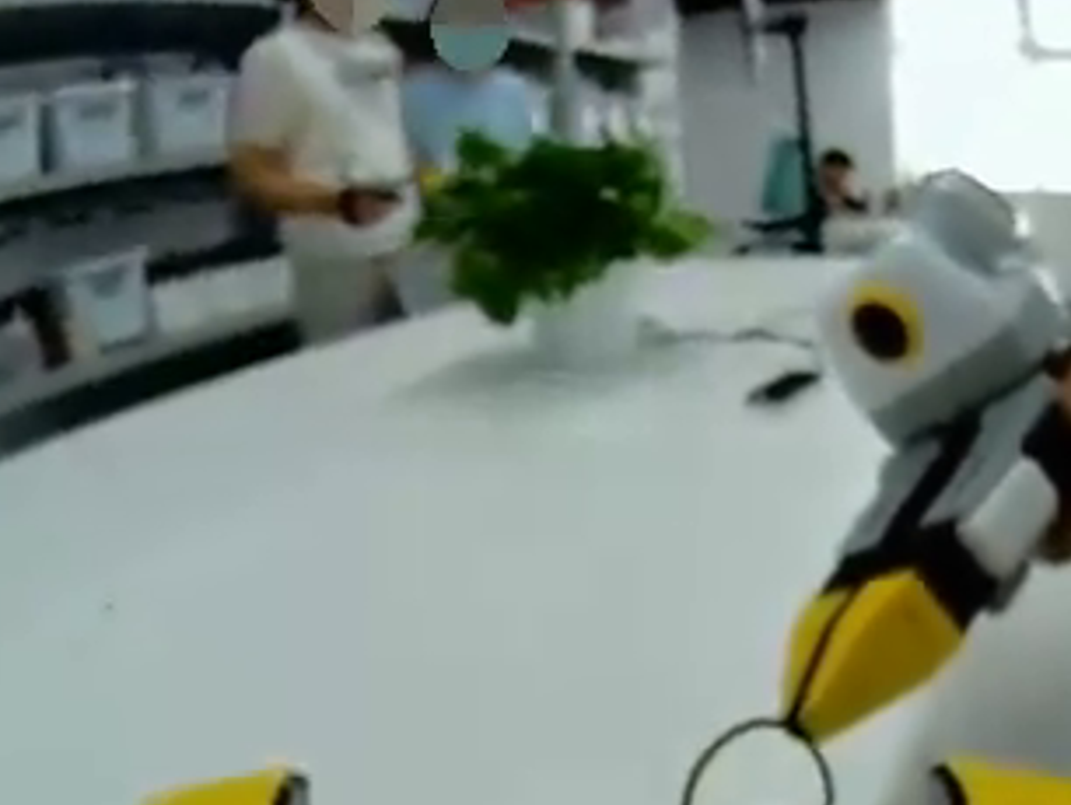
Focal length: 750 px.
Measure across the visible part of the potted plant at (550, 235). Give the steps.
Real size: about 26.9 cm
Endpoints: (493, 320), (615, 140)
Apparent size = sqrt((615 - 493)^2 + (320 - 140)^2) = 217 px
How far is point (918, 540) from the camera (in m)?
0.196
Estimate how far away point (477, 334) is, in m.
1.211
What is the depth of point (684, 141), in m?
5.218
